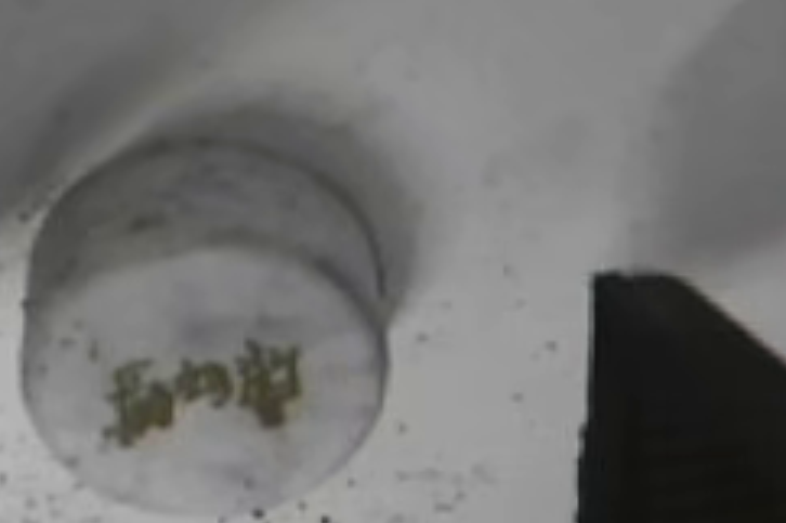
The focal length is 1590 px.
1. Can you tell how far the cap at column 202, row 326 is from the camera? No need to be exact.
about 12 centimetres
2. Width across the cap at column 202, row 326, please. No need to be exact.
about 3 centimetres
